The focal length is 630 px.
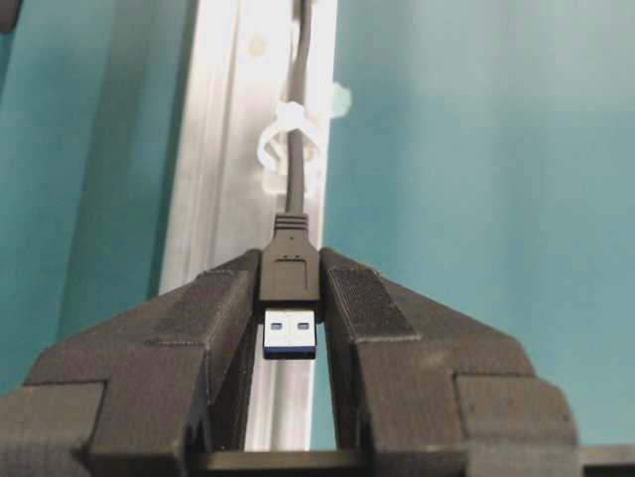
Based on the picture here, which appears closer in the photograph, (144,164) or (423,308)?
(423,308)

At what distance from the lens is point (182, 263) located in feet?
0.78

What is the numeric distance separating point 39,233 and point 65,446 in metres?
0.21

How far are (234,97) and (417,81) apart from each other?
0.300 ft

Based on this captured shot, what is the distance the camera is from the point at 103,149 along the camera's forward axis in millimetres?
277

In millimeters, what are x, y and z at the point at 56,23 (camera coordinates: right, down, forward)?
(-116, -98, 293)

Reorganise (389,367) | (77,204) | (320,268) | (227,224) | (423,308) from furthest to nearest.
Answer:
(77,204) > (227,224) > (320,268) > (423,308) > (389,367)

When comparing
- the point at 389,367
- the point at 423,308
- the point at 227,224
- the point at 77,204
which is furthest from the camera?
the point at 77,204

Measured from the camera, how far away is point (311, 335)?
0.448ft

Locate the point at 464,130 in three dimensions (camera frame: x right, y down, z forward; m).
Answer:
(0.074, -0.048, 0.294)

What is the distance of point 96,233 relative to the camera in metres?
0.27

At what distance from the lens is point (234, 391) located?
0.12 m

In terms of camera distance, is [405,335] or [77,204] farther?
[77,204]

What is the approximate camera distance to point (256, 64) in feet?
0.88

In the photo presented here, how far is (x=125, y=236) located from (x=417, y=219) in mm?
126

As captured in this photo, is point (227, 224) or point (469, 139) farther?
point (469, 139)

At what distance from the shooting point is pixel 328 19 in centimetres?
28.0

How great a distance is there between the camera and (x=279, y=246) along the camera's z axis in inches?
6.00

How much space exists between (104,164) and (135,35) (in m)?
0.07

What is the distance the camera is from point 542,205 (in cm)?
28.6

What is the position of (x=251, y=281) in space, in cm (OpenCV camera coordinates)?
(-1.2, 1.1, 14.5)

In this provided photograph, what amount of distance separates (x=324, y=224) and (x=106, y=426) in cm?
20.1

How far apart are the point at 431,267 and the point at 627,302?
8.8 centimetres
